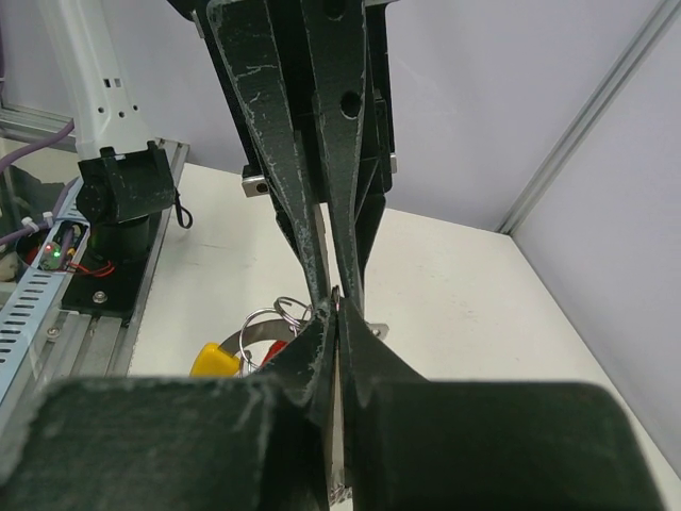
<question>The spot at column 140, row 216 to the spot at column 400, row 151, how far (cm)? Tell me briefly.</question>
<answer>roughly 53.6 cm</answer>
<question>quick check: the spot at column 140, row 216 or the spot at column 313, row 259 closer to cam? Answer in a sentence.</question>
<answer>The closer one is the spot at column 313, row 259.</answer>
<question>What is the distance between the camera and the spot at column 530, row 49 (cm)? Answer in a sentence.</question>
<answer>The spot at column 530, row 49 sits about 73.0 cm away.</answer>
<question>What depth does the camera see the spot at column 457, row 145 at (cm)? Tell me briefly.</question>
<answer>Estimated at 83.7 cm.</answer>
<question>Give the depth of the spot at column 400, row 151 relative to the camera. Measure in cm. Tell me briefly.</question>
<answer>82.8 cm.</answer>
<question>Camera-to-spot at column 520, row 124 range (cm)? Answer in a sentence.</question>
<answer>I'd say 82.5 cm.</answer>
<question>distance between the spot at column 313, row 259 and the spot at column 457, row 145 (cm)? Tell me briefly.</question>
<answer>Best guess: 75.8 cm.</answer>
<question>Along the viewing direction, how far away is the spot at column 483, row 364 (cm)? Answer in a sentence.</question>
<answer>That's 58.8 cm.</answer>
